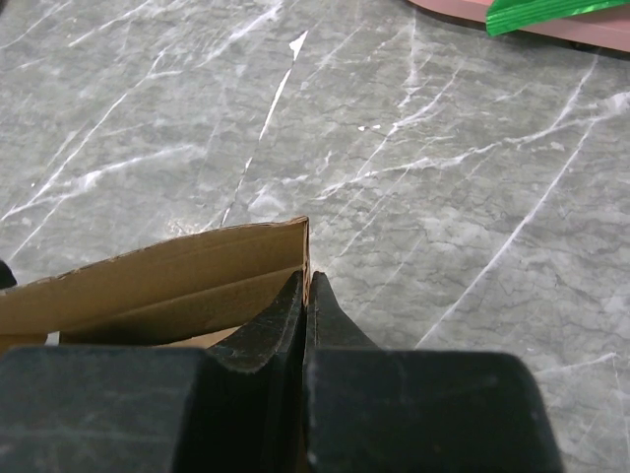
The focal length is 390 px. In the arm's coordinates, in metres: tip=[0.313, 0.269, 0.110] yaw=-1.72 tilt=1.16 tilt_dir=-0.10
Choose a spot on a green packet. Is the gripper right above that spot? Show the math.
Green packet: at (508, 15)
Going straight down, the gripper lands at: (335, 307)
Offset right in the image ≈ 0.114 m
Offset up in the image ≈ 0.175 m
Image right, in the arm's axes = (cos(yaw), sin(yaw)) = (cos(-1.72), sin(-1.72)) = (-0.149, -0.989)
Image up, in the arm's axes = (-sin(yaw), cos(yaw)) = (0.989, -0.149)
Move = offset right × image right + offset up × image up = 0.114 × (-0.149, -0.989) + 0.175 × (0.989, -0.149) = (0.156, -0.139) m
New position = tip + move = (0.313, 0.269) + (0.156, -0.139) = (0.469, 0.130) m
Distance to move = √(0.156² + (-0.139)²) = 0.209 m
Lined up (within 0.02 m)? 0.209 ≥ 0.02, so no
